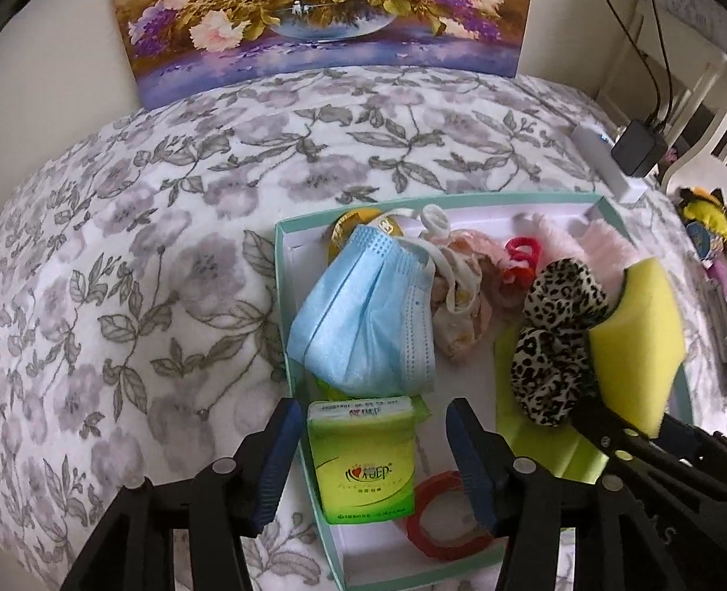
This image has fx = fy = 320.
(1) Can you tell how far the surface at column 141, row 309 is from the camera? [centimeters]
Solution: Close to 21.0 centimeters.
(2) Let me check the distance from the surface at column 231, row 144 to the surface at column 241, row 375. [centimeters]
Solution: That's roughly 24.0 centimeters.
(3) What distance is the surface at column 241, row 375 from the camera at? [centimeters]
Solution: About 18.9 centimeters from the camera.
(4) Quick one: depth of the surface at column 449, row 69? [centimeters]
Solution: Looks like 37.6 centimeters.
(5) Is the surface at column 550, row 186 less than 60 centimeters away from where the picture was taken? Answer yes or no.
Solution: Yes
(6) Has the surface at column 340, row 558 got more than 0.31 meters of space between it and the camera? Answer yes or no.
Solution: No
